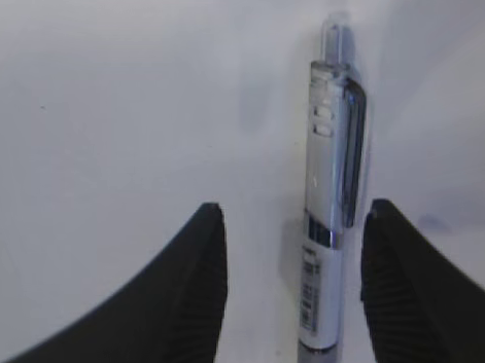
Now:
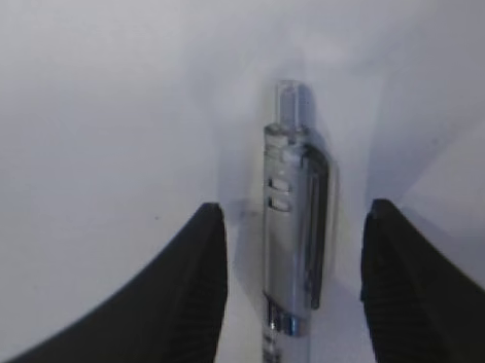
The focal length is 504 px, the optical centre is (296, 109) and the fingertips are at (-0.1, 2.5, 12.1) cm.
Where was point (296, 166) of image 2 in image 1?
[338, 96]
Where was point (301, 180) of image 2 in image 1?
[342, 109]
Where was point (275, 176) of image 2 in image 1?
[320, 105]
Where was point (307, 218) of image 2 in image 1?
[344, 147]
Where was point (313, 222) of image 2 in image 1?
[351, 148]
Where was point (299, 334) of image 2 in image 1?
[335, 247]
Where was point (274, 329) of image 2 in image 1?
[314, 241]
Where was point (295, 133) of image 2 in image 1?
[338, 67]
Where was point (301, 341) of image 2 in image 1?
[337, 254]
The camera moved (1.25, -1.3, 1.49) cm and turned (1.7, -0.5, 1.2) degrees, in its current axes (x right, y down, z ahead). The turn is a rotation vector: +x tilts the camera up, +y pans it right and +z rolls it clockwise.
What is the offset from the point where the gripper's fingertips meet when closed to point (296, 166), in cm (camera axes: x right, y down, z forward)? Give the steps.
Same point in image 1: (338, 96)
Lens distortion: small
Without the rotation = (338, 96) rotated by (-1.7, 0.5, -1.2) degrees = (342, 110)
Disparity in y = 110 − 166 = -56 px
Pixels from centre = 110 − 109 = 1 px
Depth = (focal length × move down − pixels from centre × move ahead) ÷ disparity = (504 × (-1.3) − 1 × 1.49) ÷ (-56) = (-655.2 − 1.49) ÷ (-56) = -656.69 ÷ (-56) = 11.7 cm
Right of the camera = (x − centre x) × depth ÷ focal length = (296 − 296) × 11.7 ÷ 504 = 0.0 cm
Down from the camera = (y − centre y) × depth ÷ focal length = (166 − 109) × 11.7 ÷ 504 = 1.3 cm
Offset = (right, down, depth) − fingertips = (0.0, 1.3, 11.7) − (-0.1, 2.5, 12.1) = (0.1, -1.2, -0.4) cm
Between the fingers? maybe
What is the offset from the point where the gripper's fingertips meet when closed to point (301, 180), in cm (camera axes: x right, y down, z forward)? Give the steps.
Same point in image 1: (342, 109)
Lens distortion: small
Without the rotation = (342, 109) rotated by (-1.7, 0.5, -1.2) degrees = (347, 123)
Disparity in y = 123 − 180 = -57 px
Pixels from centre = 123 − 109 = 14 px
Depth = (focal length × move down − pixels from centre × move ahead) ÷ disparity = (504 × (-1.3) − 14 × 1.49) ÷ (-57) = (-655.2 − 20.86) ÷ (-57) = -676.06 ÷ (-57) = 11.9 cm
Right of the camera = (x − centre x) × depth ÷ focal length = (301 − 296) × 11.9 ÷ 504 = 0.1 cm
Down from the camera = (y − centre y) × depth ÷ focal length = (180 − 109) × 11.9 ÷ 504 = 1.7 cm
Offset = (right, down, depth) − fingertips = (0.1, 1.7, 11.9) − (-0.1, 2.5, 12.1) = (0.2, -0.8, -0.2) cm
Between the fingers? yes
